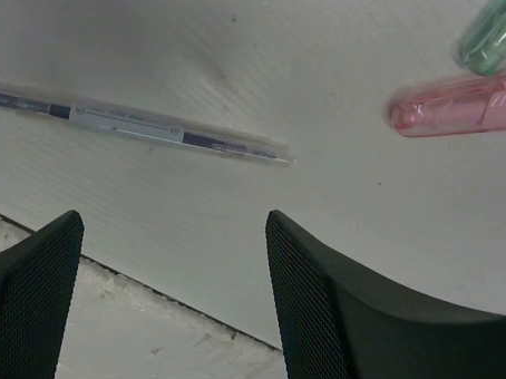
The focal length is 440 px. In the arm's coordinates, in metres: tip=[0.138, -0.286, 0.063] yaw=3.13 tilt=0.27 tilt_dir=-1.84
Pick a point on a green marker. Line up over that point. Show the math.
Green marker: pixel (503, 18)
Where the gripper would land: (162, 151)
Gap right in the image: about 0.132 m
Gap up in the image: about 0.062 m
Image right, in the arm's axes = (cos(yaw), sin(yaw)) = (cos(3.13), sin(3.13)) = (-1.000, 0.012)
Image up, in the arm's axes = (-sin(yaw), cos(yaw)) = (-0.012, -1.000)
Move = gap right * image right + gap up * image up = 0.132 * (-1.000, 0.012) + 0.062 * (-0.012, -1.000) = (-0.133, -0.060) m
Goal = tip + move = (0.138, -0.286) + (-0.133, -0.060) = (0.005, -0.346) m
Distance to move = sqrt((-0.133)^2 + (-0.060)^2) = 0.146 m
Already lined up (within 0.02 m)? 0.146 >= 0.02, so no
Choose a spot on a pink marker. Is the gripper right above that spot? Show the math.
Pink marker: pixel (469, 104)
Where the gripper would land: (162, 151)
Gap right in the image: about 0.131 m
Gap up in the image: about 0.026 m
Image right, in the arm's axes = (cos(yaw), sin(yaw)) = (cos(3.13), sin(3.13)) = (-1.000, 0.012)
Image up, in the arm's axes = (-sin(yaw), cos(yaw)) = (-0.012, -1.000)
Move = gap right * image right + gap up * image up = 0.131 * (-1.000, 0.012) + 0.026 * (-0.012, -1.000) = (-0.131, -0.024) m
Goal = tip + move = (0.138, -0.286) + (-0.131, -0.024) = (0.007, -0.310) m
Distance to move = sqrt((-0.131)^2 + (-0.024)^2) = 0.133 m
Lined up (within 0.02 m)? 0.133 >= 0.02, so no
